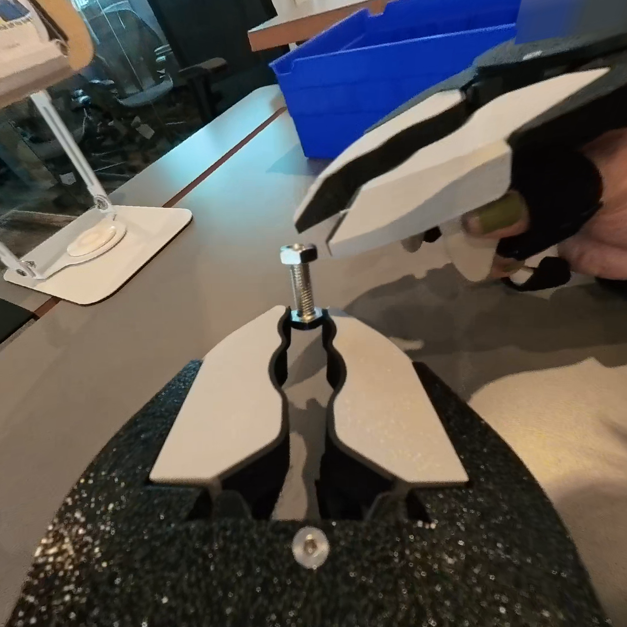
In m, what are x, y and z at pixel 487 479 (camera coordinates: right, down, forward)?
(0.036, 0.035, 0.063)

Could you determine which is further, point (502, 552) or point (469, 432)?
point (469, 432)

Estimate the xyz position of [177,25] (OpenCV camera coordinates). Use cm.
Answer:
(-47.3, -98.9, 113.4)

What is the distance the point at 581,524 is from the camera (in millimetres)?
121

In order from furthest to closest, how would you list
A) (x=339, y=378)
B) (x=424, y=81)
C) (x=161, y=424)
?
(x=424, y=81) → (x=339, y=378) → (x=161, y=424)

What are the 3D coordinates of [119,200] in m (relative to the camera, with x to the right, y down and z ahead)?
(-0.303, -0.172, 0.488)

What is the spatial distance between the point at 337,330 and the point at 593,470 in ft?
0.429

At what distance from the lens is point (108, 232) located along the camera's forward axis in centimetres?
38.9

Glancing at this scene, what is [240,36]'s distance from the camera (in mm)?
1244

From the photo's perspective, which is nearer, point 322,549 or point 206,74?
point 322,549

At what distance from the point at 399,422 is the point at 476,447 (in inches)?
0.68

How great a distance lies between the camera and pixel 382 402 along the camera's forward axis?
0.262 feet

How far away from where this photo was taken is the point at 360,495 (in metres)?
0.070

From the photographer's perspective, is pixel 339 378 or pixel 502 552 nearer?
pixel 502 552

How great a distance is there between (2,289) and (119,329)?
237 mm

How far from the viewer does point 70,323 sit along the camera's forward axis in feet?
0.962

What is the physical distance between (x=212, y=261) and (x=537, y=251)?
0.878 ft

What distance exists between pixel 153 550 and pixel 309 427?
0.132m

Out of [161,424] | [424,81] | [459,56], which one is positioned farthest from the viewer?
[424,81]

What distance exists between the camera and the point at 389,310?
0.219m

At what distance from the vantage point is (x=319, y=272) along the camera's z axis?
0.264 m

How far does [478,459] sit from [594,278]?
0.659ft

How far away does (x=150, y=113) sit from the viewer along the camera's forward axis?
9.454ft
